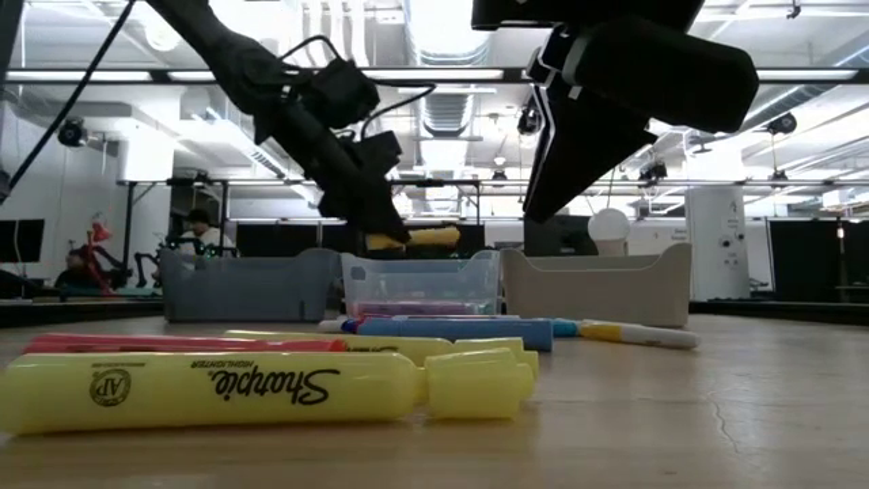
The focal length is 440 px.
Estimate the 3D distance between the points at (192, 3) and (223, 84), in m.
0.084
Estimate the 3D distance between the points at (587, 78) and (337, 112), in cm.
41.8
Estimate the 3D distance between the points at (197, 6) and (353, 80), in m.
0.177
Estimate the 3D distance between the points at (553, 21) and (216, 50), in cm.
38.9
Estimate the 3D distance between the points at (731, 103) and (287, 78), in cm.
45.0
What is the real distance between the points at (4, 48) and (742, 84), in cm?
59.6
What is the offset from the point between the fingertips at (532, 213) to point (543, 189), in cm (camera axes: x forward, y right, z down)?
-2.0, 0.2, -1.2
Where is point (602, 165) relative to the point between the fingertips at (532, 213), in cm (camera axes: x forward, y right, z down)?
-3.5, 2.9, -2.3
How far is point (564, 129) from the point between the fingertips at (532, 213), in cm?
5.9
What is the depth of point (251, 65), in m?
0.475
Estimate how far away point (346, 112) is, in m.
0.536
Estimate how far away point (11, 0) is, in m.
0.419
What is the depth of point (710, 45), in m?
0.150
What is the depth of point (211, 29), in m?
0.478
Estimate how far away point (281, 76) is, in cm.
48.7
